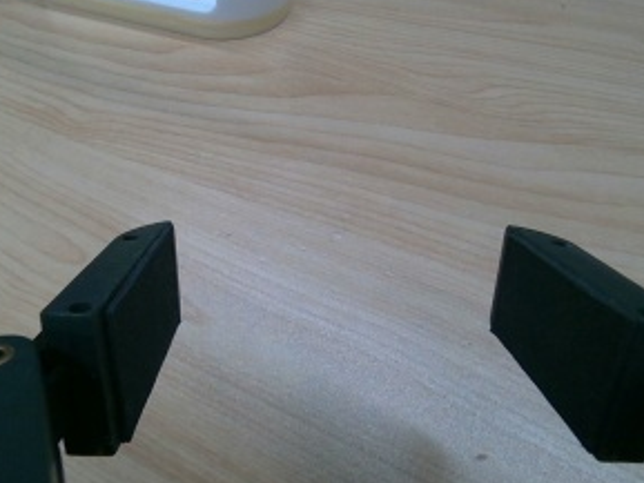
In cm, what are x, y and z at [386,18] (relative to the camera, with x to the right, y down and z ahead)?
(3.5, -12.1, 26.4)

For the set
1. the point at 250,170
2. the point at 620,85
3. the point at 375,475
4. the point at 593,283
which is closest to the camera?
the point at 593,283

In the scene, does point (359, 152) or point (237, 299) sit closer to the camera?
point (237, 299)

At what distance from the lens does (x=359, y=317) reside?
14.8 centimetres

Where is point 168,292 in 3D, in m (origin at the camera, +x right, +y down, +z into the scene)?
(-0.031, 0.010, 0.096)

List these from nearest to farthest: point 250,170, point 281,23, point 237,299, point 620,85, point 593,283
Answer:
1. point 593,283
2. point 237,299
3. point 250,170
4. point 620,85
5. point 281,23

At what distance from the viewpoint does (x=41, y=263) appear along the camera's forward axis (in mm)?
160

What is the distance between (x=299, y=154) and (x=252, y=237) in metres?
0.045

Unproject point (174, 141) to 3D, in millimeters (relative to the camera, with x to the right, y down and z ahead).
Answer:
(-62, -42, 200)

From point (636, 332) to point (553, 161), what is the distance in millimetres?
140

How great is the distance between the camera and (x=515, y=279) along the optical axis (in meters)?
0.093

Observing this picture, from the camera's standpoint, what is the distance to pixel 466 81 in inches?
8.90

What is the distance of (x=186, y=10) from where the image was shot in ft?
0.803

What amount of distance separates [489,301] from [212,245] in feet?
0.300

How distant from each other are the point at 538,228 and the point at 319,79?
11.9cm

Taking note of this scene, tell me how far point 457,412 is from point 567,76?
0.174m

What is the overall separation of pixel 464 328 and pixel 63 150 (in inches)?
6.73

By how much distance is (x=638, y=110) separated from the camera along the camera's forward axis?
21.2 centimetres

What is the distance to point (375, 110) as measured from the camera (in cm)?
21.3

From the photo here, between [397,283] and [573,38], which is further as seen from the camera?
[573,38]

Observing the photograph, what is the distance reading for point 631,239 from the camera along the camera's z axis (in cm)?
16.7

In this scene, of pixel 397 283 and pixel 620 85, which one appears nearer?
pixel 397 283

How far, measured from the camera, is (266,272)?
6.23 inches
